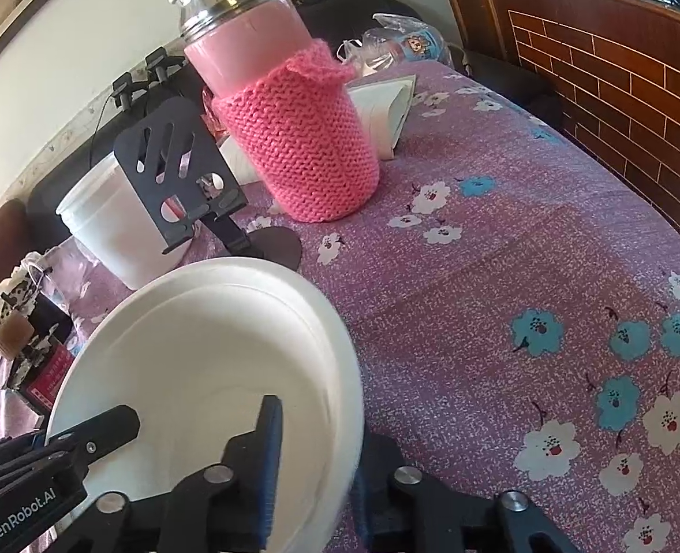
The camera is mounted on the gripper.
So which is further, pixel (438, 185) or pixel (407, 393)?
Looks like pixel (438, 185).
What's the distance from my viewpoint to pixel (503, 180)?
About 195 millimeters from the camera.
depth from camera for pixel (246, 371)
Maybe 159 millimeters.
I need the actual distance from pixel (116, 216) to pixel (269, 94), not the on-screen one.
Approximately 158 millimeters.
